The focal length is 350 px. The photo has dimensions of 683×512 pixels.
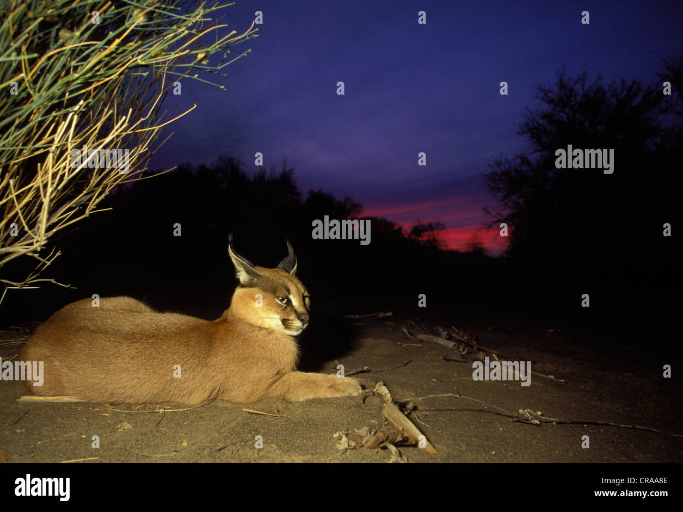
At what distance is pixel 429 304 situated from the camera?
11.1 metres

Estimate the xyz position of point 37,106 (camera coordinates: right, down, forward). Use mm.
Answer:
(-2400, -1176, 2733)

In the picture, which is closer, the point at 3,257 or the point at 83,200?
the point at 83,200

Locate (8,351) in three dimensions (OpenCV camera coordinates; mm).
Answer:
(-4717, 1349, 4907)

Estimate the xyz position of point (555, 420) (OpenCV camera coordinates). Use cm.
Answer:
(223, 171, 360)

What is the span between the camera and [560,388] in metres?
4.62

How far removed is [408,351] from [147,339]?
13.0ft

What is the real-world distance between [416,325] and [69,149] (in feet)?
20.7

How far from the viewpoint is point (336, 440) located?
302 centimetres

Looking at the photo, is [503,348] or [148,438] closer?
[148,438]

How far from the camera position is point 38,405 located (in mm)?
3444

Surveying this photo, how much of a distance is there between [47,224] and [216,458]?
2.50 m

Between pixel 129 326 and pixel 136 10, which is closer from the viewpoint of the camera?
pixel 136 10

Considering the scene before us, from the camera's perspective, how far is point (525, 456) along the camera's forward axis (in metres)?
2.96

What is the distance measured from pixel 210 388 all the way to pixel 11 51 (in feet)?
10.9

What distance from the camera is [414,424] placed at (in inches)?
132

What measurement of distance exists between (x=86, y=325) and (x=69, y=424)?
0.96m

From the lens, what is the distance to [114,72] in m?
3.08

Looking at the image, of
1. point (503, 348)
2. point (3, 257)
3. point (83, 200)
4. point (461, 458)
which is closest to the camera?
point (461, 458)

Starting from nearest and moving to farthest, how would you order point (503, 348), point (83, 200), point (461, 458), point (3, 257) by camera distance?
point (461, 458) < point (83, 200) < point (3, 257) < point (503, 348)

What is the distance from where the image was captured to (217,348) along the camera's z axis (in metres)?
3.87

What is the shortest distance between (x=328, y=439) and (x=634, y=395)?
4299mm

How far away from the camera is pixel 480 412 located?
3.73m
